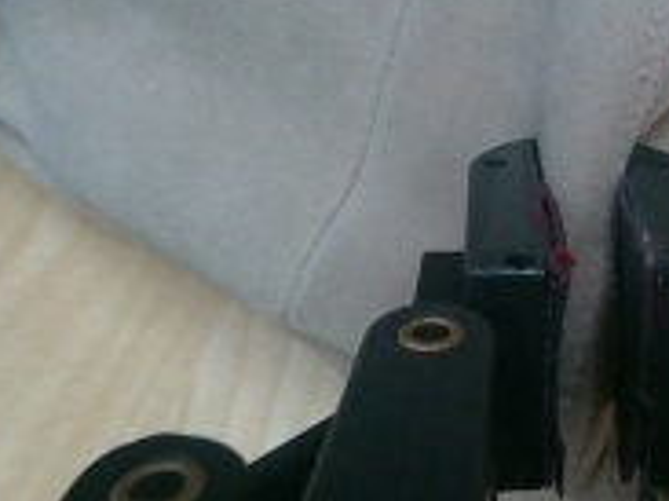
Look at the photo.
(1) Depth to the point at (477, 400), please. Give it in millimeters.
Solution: Approximately 63 millimeters.
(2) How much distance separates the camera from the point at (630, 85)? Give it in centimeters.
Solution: Depth: 9.2 centimeters.
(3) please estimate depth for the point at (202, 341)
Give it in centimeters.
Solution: 16.9 centimeters, roughly.
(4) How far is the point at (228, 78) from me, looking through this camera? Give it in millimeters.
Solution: Its depth is about 156 millimeters.
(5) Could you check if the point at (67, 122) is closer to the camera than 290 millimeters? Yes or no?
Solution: yes
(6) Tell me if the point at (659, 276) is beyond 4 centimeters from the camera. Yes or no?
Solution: yes
